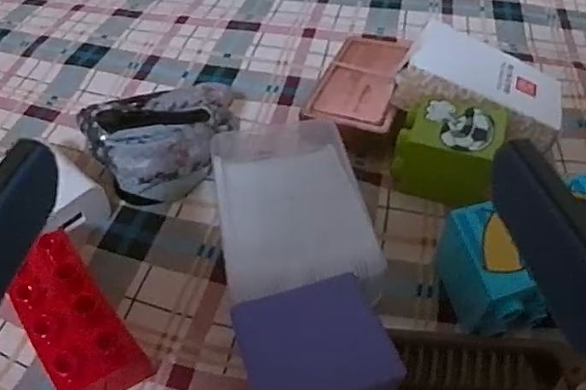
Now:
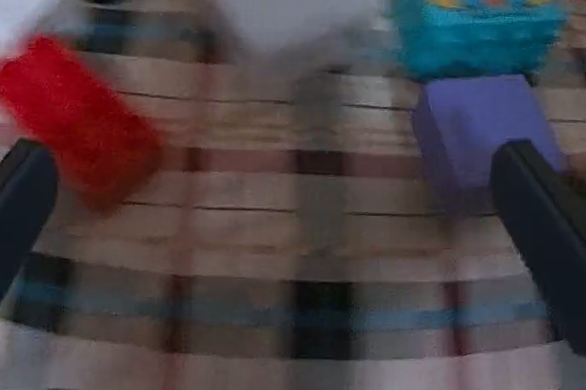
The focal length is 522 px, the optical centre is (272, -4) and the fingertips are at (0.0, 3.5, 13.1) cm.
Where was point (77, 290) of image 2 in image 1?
out of view
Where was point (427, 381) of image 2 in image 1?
out of view
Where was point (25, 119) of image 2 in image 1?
[18, 312]
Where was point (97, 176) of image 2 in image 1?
[70, 378]
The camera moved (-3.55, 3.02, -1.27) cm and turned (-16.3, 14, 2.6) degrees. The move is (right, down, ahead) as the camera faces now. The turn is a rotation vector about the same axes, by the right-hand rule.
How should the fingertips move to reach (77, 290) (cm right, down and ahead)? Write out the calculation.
Match in image 1: out of view, so can't triangulate
Depth by eye: about 12.7 cm
Right of the camera: about -5.7 cm
Down from the camera: about 8.6 cm
From the fingertips = (right, down, depth) - fingertips = (-5.7, 8.6, 12.7) - (0.0, 3.5, 13.1) = (-5.7, 5.1, -0.4) cm
Would the fingertips close on that exact spot? no
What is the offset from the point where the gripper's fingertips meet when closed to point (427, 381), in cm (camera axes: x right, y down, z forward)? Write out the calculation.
Match in image 1: out of view, so can't triangulate
Depth by eye: about 11.4 cm
Right of the camera: about 4.4 cm
Down from the camera: about 11.0 cm
From the fingertips = (right, down, depth) - fingertips = (4.4, 11.0, 11.4) - (0.0, 3.5, 13.1) = (4.4, 7.5, -1.7) cm
Would the fingertips close on that exact spot? no
